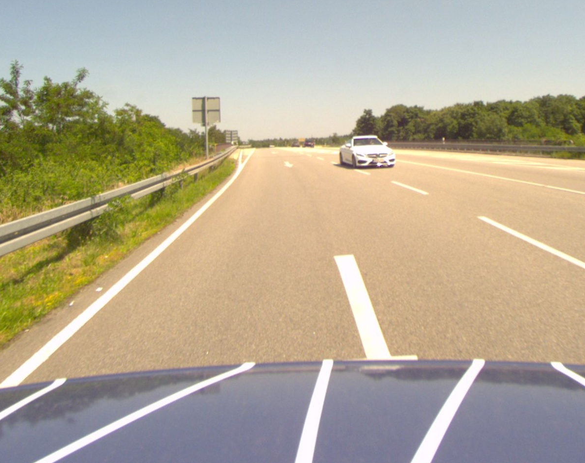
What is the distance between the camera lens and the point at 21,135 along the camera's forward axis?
72.9 ft

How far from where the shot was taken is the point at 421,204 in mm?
9878

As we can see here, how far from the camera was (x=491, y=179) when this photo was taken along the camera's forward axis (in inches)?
539

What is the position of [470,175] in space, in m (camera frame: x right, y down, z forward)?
(6.21, -1.91, 15.00)

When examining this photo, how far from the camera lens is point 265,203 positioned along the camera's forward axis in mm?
11387

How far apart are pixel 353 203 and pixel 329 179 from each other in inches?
216

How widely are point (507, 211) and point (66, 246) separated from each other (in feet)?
25.1

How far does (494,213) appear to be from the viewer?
8.40m

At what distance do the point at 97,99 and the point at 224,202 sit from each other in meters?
15.9

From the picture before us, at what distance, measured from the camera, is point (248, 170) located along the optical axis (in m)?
22.2

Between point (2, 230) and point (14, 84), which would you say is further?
point (14, 84)

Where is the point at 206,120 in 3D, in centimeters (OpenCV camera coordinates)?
(-563, -733, 2918)

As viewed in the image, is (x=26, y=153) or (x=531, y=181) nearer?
(x=531, y=181)

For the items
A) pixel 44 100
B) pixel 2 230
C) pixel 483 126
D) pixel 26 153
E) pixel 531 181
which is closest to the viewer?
pixel 2 230

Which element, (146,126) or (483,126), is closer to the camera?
(146,126)

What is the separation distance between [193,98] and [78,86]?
866 centimetres

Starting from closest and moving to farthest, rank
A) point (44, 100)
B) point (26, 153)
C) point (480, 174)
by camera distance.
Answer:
point (480, 174), point (26, 153), point (44, 100)

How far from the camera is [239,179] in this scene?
1795 centimetres

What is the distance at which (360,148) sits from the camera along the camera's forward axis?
21498mm

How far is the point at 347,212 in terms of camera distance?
9589 millimetres

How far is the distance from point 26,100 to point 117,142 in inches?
164

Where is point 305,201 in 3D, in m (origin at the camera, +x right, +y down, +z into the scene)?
(0.38, -0.79, 11.41)

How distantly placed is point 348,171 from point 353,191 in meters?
6.55
